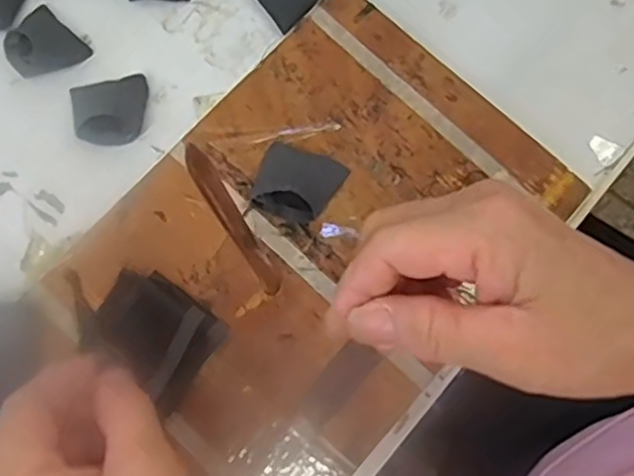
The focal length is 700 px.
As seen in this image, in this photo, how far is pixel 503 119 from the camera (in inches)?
14.73

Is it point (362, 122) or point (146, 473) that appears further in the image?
point (362, 122)

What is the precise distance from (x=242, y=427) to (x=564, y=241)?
0.192 metres

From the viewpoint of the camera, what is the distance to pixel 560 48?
39.7cm

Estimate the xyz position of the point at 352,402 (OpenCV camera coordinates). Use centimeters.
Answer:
(1.7, 8.0, 34.9)

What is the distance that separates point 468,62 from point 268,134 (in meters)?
0.126

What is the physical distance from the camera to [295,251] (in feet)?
1.177

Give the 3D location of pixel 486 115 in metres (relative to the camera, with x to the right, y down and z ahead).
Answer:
(0.091, -0.066, 0.374)

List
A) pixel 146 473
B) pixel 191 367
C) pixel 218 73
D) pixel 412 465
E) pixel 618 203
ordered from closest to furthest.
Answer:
pixel 146 473, pixel 191 367, pixel 218 73, pixel 412 465, pixel 618 203

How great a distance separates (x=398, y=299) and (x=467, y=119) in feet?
0.554

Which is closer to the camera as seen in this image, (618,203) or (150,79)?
(150,79)

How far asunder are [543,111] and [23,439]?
1.010ft

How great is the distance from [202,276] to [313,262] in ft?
0.185

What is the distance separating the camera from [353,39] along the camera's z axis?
1.246 feet

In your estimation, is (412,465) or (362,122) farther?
(412,465)

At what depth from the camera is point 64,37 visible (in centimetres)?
38.3

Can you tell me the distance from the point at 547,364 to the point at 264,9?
260mm

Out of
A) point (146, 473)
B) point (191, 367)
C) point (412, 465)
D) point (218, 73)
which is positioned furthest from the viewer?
point (412, 465)

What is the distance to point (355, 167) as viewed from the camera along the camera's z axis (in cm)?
36.7

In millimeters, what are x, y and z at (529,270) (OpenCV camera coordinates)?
(65, 10, 216)

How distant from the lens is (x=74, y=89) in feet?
1.237

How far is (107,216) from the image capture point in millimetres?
357

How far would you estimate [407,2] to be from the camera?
0.398 meters
